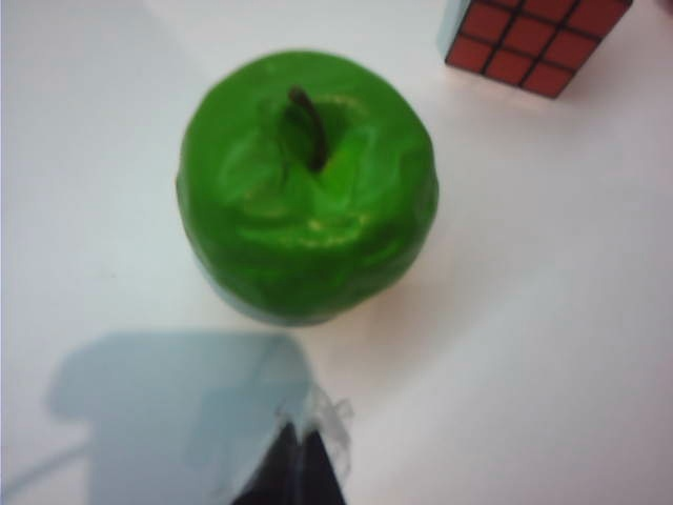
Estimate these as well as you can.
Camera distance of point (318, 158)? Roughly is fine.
5 in.

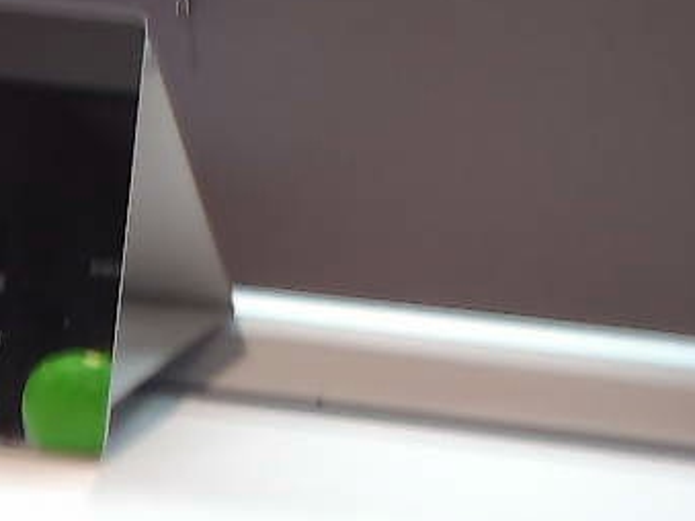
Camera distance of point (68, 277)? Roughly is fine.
20 in.

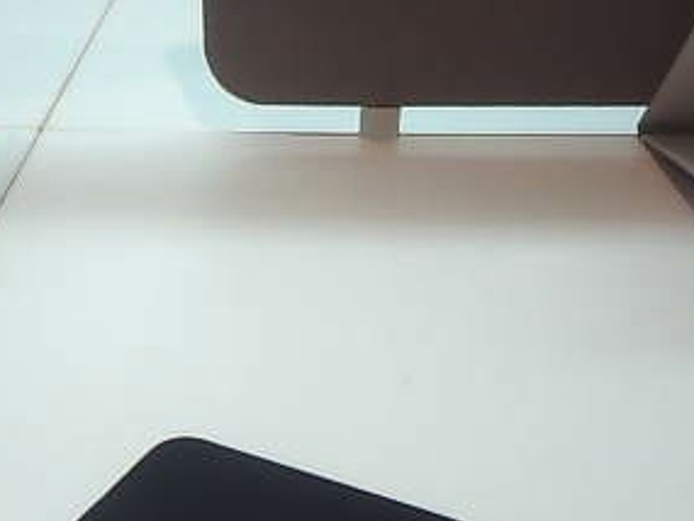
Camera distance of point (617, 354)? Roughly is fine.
18 in.

